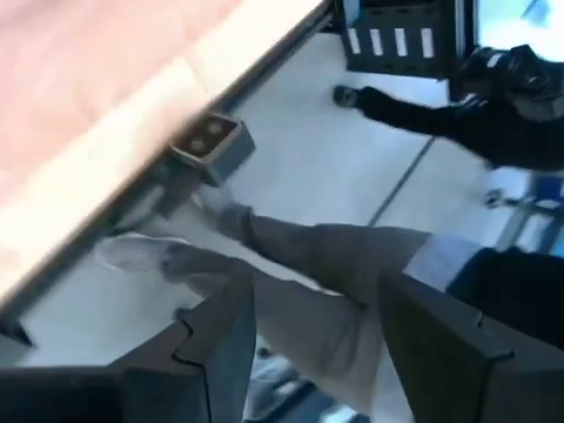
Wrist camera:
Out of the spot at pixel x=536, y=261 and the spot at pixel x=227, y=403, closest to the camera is the spot at pixel x=227, y=403.
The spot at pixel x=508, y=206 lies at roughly 146.3 inches from the camera.
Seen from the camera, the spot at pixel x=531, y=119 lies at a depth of 21.4 inches.
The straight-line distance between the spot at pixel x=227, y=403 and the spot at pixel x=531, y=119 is 24.5 inches.
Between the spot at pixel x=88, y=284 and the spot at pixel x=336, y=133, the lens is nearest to the spot at pixel x=88, y=284.
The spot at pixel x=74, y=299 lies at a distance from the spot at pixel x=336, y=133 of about 50.6 inches.
